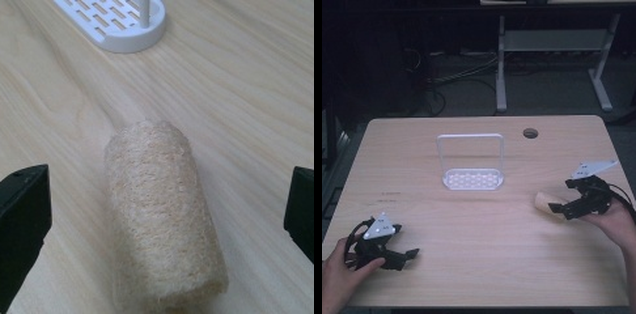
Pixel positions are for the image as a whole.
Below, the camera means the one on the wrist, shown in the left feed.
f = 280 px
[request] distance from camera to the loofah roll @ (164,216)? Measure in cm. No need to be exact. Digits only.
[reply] 12
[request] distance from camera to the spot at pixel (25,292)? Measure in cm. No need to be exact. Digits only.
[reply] 14
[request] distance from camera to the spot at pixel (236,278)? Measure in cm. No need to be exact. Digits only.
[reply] 15
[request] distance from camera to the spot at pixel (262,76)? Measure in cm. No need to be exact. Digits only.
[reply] 22
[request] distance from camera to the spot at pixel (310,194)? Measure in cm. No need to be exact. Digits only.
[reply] 8
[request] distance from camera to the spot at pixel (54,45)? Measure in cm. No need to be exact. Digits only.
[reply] 23
